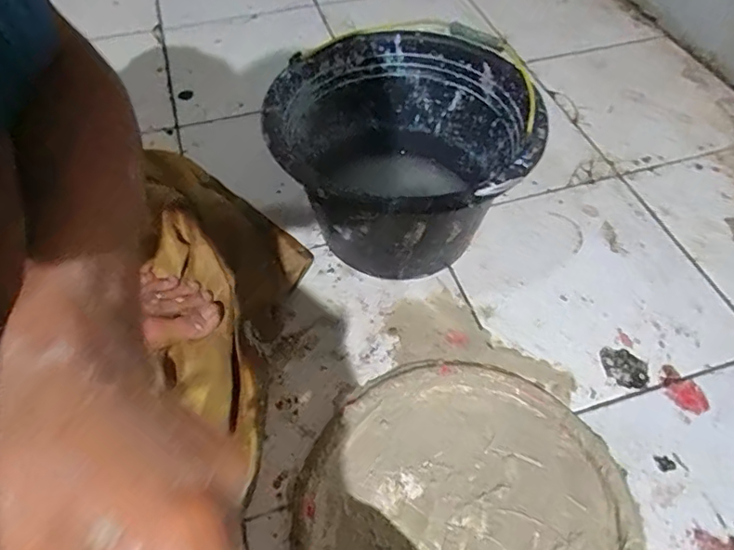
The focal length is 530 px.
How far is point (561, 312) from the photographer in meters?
0.633

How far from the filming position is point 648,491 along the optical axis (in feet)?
1.689

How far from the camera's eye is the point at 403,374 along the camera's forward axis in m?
0.561

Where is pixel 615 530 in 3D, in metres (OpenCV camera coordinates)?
(0.227, 0.233, 0.483)

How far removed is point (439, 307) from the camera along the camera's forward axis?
2.102 ft

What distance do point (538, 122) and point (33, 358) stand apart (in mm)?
509

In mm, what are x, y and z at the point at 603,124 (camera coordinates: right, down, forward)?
(382, -242, 856)

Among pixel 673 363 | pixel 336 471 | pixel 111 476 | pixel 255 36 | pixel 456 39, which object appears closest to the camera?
pixel 111 476

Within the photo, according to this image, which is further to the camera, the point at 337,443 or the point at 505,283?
the point at 505,283

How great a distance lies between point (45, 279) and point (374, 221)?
373 mm

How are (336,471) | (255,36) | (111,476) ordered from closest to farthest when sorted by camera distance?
1. (111,476)
2. (336,471)
3. (255,36)

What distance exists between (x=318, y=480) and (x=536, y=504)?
20.8cm

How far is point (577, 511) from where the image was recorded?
49.7 cm

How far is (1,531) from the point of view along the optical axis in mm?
187

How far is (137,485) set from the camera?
190 millimetres

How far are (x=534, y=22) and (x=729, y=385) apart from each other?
807 mm

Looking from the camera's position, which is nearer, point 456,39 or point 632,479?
point 632,479

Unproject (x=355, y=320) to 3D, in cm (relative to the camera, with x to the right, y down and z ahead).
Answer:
(-1.4, 5.5, 63.0)

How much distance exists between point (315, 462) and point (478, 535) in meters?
0.166

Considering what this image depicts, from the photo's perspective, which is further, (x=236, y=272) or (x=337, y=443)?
(x=236, y=272)

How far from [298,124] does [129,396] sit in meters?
0.474

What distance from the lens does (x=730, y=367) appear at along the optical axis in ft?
1.950

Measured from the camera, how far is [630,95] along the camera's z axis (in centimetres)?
89.9
